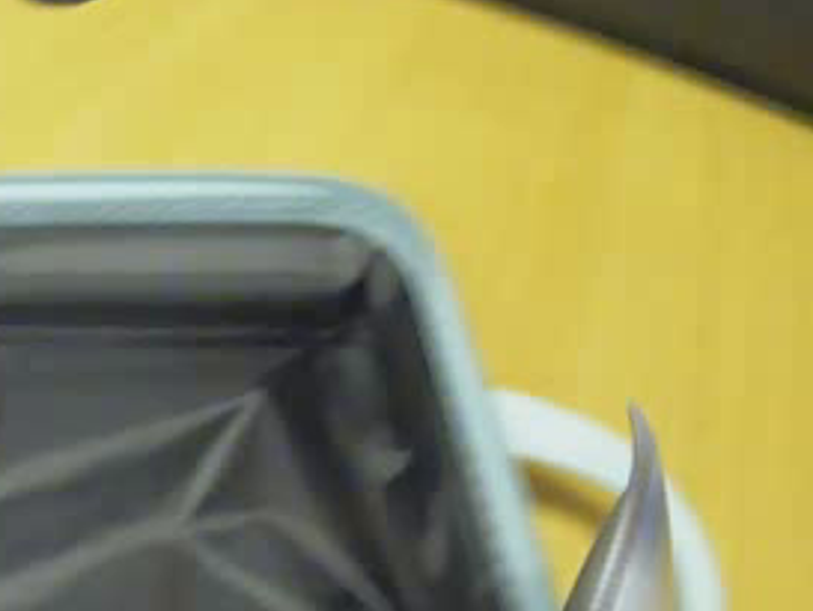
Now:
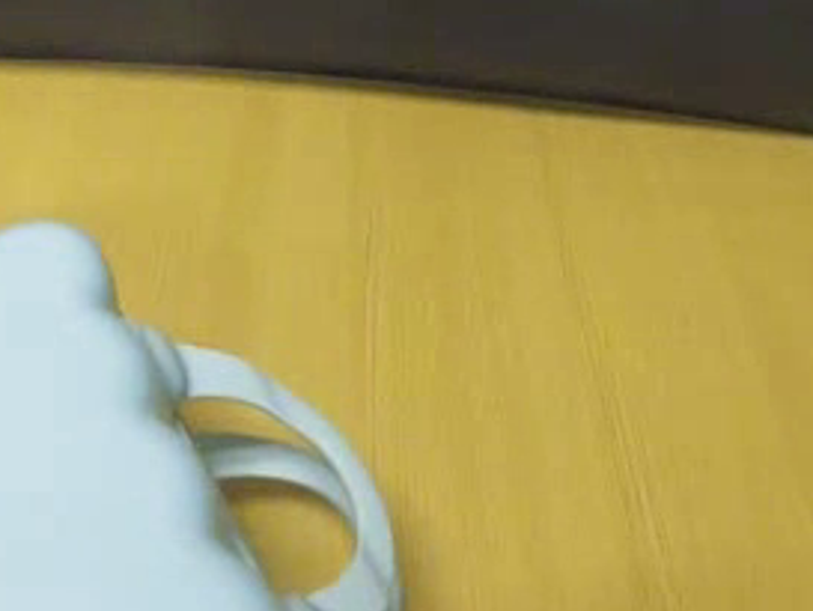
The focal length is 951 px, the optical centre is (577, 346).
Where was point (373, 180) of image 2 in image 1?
[726, 184]
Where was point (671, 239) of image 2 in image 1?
out of view
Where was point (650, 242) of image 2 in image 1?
out of view
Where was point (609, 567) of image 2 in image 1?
out of view
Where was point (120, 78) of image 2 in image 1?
[456, 9]
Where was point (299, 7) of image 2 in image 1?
out of view
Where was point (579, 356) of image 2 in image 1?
out of view
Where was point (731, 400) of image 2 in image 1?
out of view
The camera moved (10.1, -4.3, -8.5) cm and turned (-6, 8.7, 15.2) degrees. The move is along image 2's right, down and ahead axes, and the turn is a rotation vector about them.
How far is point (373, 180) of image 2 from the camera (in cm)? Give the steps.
In image 1: (726, 184)
Lens distortion: too large to triangulate
Estimated depth: about 60.1 cm
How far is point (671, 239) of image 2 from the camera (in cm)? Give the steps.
In image 1: out of view, so can't triangulate
Estimated depth: about 63.7 cm
